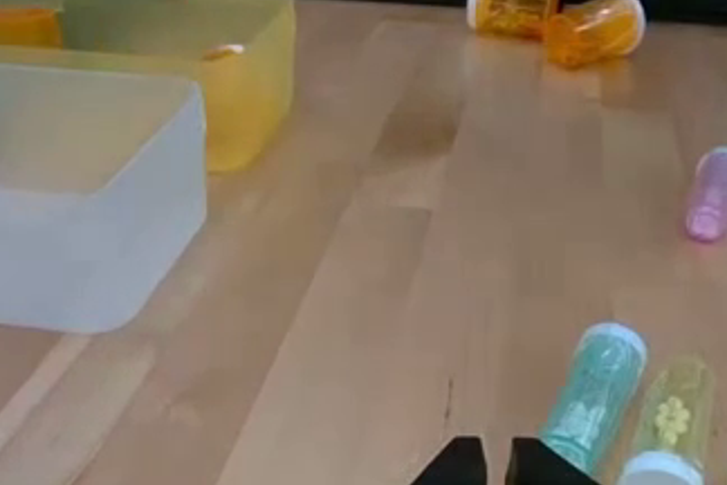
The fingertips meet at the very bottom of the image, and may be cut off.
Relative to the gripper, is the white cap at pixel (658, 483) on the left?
No.
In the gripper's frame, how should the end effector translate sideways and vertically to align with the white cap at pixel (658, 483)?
Right: 66 mm; down: 69 mm.
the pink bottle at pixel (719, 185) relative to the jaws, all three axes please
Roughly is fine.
Right: 146 mm; up: 4 mm; forward: 301 mm.
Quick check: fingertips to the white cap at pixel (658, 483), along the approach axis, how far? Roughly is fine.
About 114 mm.
